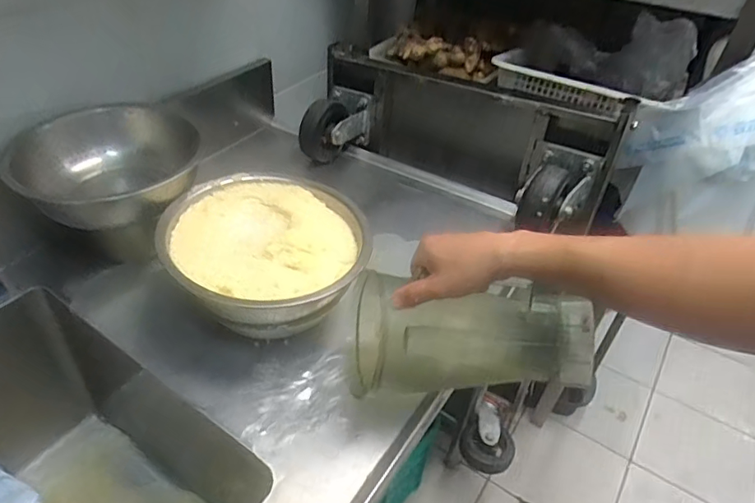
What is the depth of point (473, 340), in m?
0.559
